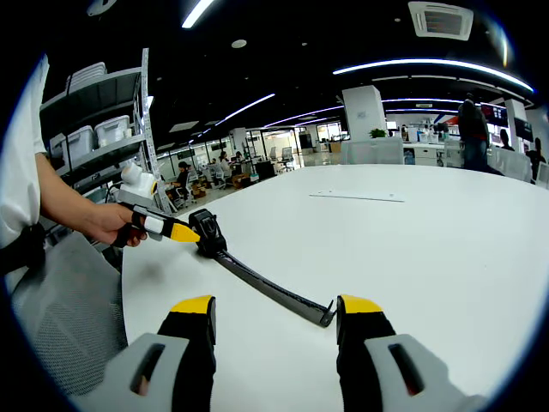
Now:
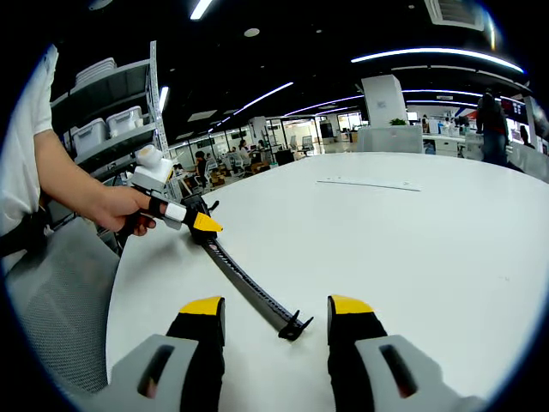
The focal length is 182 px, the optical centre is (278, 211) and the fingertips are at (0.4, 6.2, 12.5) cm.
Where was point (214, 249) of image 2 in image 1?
[225, 258]
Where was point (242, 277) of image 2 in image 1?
[265, 282]
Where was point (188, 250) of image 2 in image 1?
[197, 260]
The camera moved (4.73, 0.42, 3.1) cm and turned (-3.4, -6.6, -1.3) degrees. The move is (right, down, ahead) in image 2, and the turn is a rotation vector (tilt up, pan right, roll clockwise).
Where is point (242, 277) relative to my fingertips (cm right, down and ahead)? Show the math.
Same point in image 1: (265, 282)
Lens distortion: small
Without the rotation = (265, 282) rotated by (3.4, 6.6, 1.3) degrees = (285, 270)
Disparity in x = 285 - 242 = 43 px
Pixels from centre = 285 - 278 = 7 px
Depth = (focal length · move right - pixels from centre · move ahead) / disparity = (182 · 4.73 - 7 · 3.1) / 43 = (860.86 - 21.7) / 43 = 839.16 / 43 = 19.5 cm
Right of the camera ≈ -4.1 cm
Down from the camera ≈ 7.6 cm
From the fingertips = (right, down, depth) - fingertips = (-4.1, 7.6, 19.5) - (0.4, 6.2, 12.5) = (-4.5, 1.4, 7.0) cm
Would the fingertips close on that exact spot? no
